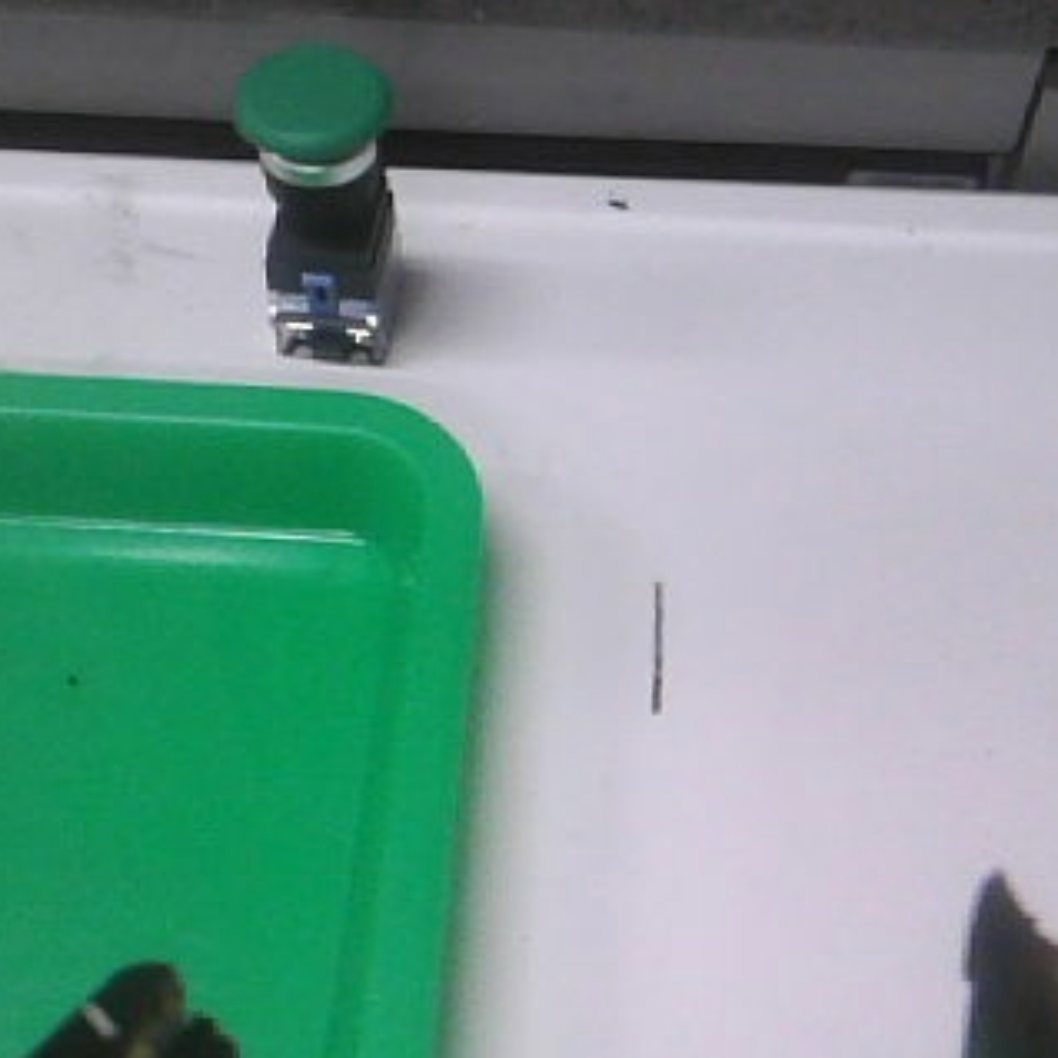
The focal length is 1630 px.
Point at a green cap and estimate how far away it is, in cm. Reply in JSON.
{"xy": [317, 104], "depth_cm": 38.7}
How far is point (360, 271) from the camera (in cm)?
41.6
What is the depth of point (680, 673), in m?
0.39
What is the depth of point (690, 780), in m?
0.37
